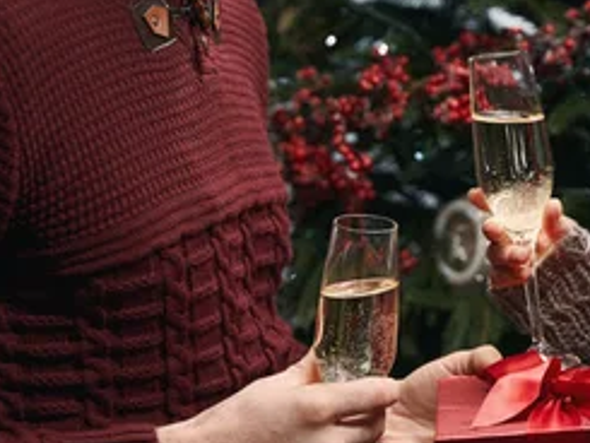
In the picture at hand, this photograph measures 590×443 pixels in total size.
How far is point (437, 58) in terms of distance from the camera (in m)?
2.91

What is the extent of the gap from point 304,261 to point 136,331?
1494 mm

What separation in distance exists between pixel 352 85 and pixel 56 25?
61.8 inches

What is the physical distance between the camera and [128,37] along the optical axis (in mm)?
1536

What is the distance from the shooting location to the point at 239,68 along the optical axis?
1.79m

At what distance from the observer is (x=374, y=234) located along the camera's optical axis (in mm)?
1486

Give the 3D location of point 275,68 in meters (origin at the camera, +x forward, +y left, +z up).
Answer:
(3.09, 0.04, 0.32)

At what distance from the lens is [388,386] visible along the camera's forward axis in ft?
4.73

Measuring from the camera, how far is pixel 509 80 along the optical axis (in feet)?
5.38

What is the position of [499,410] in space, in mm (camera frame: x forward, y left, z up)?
(1515, -208, -192)

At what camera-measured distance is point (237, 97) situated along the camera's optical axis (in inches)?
68.2

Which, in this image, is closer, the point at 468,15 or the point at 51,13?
the point at 51,13

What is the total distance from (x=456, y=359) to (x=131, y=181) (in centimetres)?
53

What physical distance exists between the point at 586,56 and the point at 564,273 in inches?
42.6

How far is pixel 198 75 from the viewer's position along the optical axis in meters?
1.64

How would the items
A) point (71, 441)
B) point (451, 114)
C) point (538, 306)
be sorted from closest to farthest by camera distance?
point (71, 441) → point (538, 306) → point (451, 114)

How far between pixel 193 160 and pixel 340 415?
0.33 metres

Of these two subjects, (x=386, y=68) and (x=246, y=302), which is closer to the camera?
(x=246, y=302)

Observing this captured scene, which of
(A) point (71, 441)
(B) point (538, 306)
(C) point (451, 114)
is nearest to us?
(A) point (71, 441)

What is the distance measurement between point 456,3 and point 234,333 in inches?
66.6

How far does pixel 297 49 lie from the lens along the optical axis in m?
3.11

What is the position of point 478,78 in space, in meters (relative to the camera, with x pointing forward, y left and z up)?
(1.66, -0.21, 0.16)

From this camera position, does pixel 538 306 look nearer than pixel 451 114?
Yes
